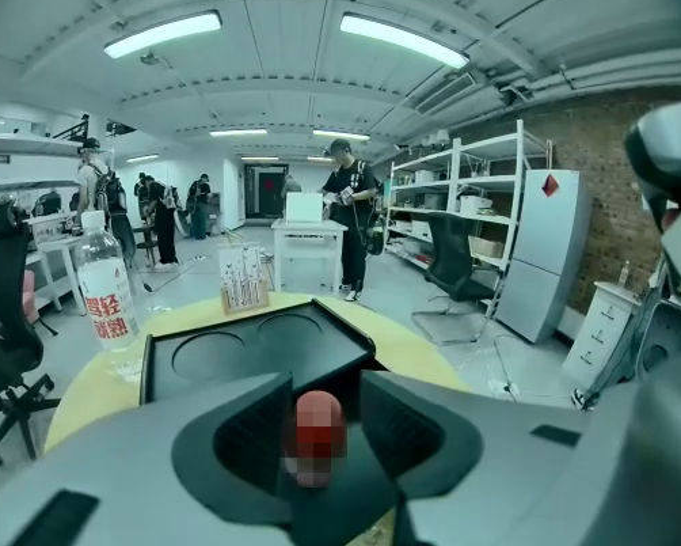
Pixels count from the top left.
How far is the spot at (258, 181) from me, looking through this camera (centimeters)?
462.8

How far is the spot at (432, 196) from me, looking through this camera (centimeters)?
294.6

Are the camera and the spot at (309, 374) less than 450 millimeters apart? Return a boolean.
True

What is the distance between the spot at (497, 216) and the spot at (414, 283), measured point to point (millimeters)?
1382

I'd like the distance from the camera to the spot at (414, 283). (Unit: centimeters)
285.1

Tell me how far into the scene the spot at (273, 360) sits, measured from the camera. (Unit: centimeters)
20.1

